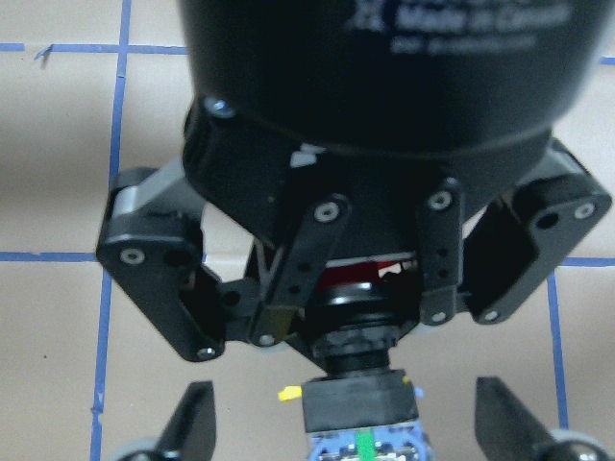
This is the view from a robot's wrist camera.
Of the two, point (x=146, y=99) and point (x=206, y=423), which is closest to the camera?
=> point (x=206, y=423)
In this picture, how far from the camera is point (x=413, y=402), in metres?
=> 0.160
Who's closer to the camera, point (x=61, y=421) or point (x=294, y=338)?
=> point (x=294, y=338)
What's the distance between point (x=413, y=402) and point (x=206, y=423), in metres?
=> 0.074
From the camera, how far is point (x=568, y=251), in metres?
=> 0.131
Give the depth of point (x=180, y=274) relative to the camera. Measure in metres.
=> 0.113
